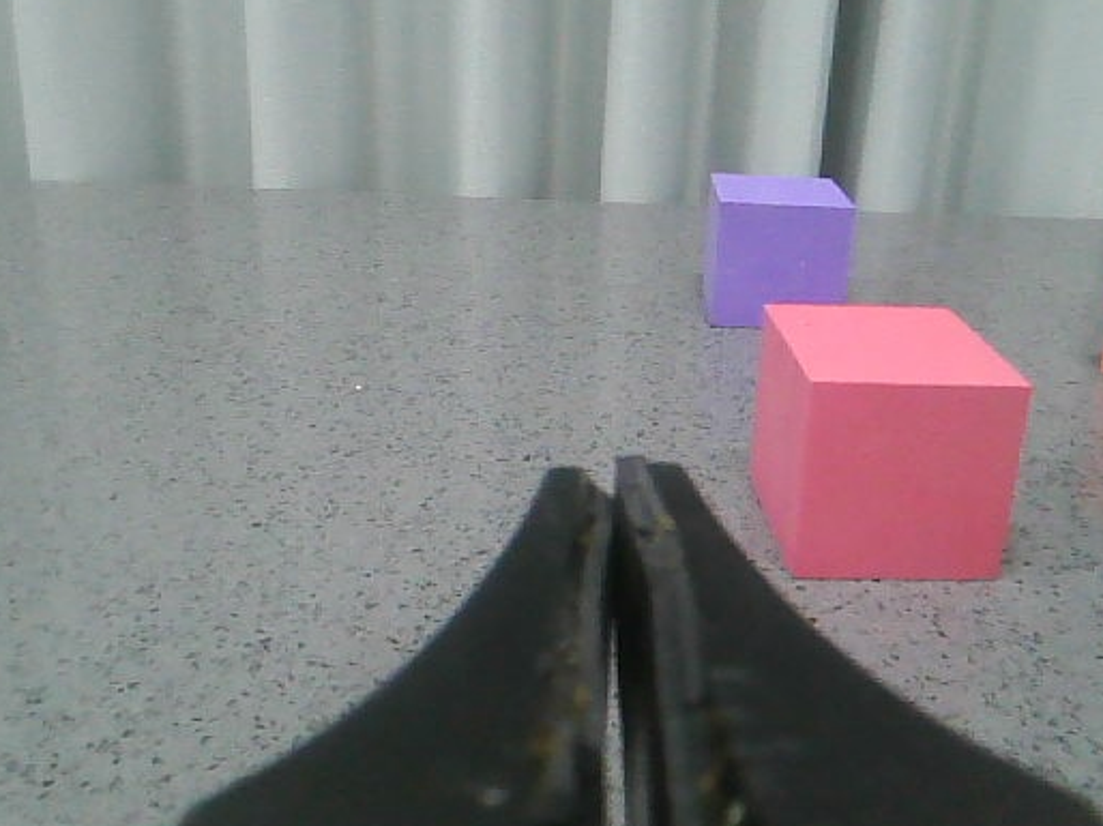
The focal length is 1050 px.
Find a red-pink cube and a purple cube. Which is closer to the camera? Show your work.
Red-pink cube: at (891, 417), depth ~ 28.3 cm
Purple cube: at (782, 234), depth ~ 47.3 cm
Compare the depths: 28.3 < 47.3
Closer to the camera: red-pink cube
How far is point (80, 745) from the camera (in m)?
0.227
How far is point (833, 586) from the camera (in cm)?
29.5
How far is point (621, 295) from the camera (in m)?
0.528
